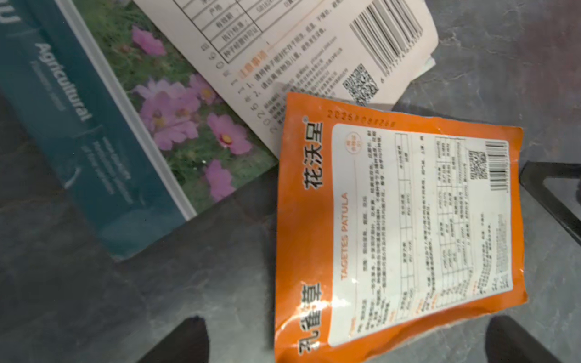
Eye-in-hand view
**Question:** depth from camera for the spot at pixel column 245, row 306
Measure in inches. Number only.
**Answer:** 5.2

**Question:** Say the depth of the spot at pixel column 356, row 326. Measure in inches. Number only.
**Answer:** 5.6

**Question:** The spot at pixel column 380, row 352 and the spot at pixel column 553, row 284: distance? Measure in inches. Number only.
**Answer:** 6.5

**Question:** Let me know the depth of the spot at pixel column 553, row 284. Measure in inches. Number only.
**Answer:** 8.2

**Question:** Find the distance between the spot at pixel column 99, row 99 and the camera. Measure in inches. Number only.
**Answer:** 4.3

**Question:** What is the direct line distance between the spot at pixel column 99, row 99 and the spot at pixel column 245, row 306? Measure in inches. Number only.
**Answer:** 3.4

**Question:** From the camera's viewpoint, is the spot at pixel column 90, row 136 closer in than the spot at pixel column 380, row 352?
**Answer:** yes

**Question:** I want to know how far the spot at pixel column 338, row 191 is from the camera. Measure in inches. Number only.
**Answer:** 5.4

